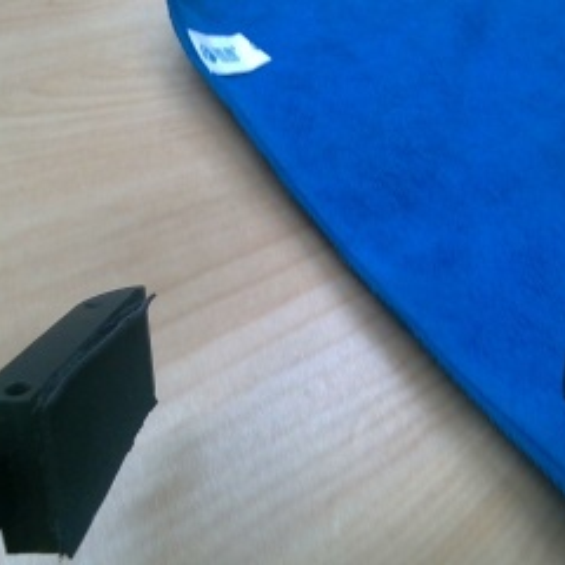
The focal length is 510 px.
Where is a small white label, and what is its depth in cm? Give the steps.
Location: (229, 52)
Endpoints: (197, 52), (268, 56)
Span in pixels = sqrt((268 - 197)^2 + (56 - 52)^2) = 71 px
Physical span: about 3.0 cm
Depth = focal length * physical span / span in pixels = 510 * 3.0 / 71 = 21.5 cm
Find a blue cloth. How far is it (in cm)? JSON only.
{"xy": [523, 147], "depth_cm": 20.6}
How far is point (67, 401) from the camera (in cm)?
6.6
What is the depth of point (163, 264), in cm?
15.9
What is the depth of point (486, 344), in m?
0.155
